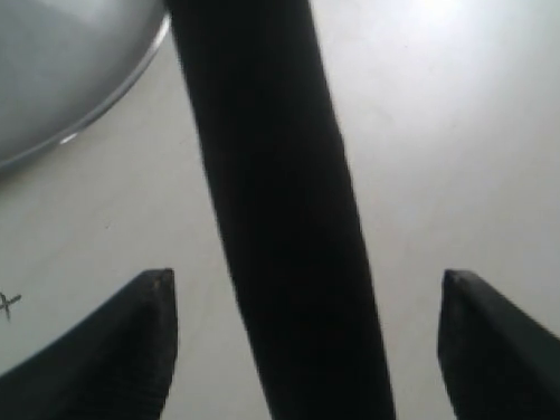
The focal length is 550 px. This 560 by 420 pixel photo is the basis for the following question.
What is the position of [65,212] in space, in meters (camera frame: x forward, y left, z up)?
(0.207, 0.078, -0.001)

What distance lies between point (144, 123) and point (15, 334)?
9.1 centimetres

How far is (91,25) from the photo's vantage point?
22.3cm

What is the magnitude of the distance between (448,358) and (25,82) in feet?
0.579

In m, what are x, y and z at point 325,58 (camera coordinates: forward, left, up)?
(0.288, -0.024, 0.081)

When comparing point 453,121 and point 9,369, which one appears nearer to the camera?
point 9,369

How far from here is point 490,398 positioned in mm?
94

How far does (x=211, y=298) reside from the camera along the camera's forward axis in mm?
226

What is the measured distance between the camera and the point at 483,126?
1.109 ft

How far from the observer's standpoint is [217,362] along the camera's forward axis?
22.1cm

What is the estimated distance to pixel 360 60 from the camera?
301 millimetres

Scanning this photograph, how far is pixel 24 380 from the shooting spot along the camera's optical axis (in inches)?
3.07

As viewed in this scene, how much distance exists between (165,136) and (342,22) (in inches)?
5.17

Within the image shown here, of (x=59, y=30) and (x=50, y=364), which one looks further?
(x=59, y=30)

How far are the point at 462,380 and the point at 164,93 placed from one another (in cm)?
17.6

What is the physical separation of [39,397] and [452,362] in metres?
0.076

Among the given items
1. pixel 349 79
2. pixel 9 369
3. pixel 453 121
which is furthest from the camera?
pixel 453 121

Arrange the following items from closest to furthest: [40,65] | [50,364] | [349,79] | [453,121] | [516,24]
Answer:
[50,364] → [40,65] → [349,79] → [453,121] → [516,24]

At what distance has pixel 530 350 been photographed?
8.4 centimetres

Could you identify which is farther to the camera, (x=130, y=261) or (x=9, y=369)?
(x=130, y=261)

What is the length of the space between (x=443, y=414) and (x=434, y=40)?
0.216m

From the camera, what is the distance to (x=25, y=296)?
195 mm

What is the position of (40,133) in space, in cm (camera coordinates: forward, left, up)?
(19.8, 8.4, 2.7)
